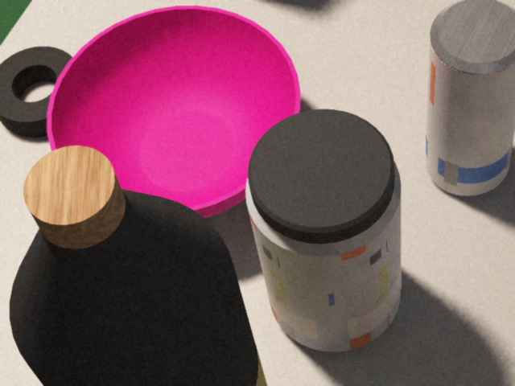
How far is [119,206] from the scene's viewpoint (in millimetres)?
354

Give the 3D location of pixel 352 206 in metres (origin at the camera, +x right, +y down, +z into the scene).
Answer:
(0.046, 0.006, 0.526)

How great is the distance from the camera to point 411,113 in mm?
726

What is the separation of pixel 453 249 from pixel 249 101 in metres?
0.169

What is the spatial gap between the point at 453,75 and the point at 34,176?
0.300 meters

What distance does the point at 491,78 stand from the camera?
580 mm

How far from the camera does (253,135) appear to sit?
2.366 feet

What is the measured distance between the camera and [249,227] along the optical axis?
69.4cm

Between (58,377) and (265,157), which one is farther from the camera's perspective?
(265,157)

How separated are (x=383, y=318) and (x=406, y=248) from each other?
0.066 metres

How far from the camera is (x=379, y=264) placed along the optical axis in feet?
1.855

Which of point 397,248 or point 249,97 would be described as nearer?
point 397,248

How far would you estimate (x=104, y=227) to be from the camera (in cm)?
35.1

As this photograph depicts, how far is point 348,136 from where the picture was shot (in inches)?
21.53

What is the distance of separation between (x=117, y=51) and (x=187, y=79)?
2.04 inches

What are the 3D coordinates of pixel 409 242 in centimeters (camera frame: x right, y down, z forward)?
(9.5, 3.1, 67.6)

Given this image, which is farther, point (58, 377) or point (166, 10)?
point (166, 10)
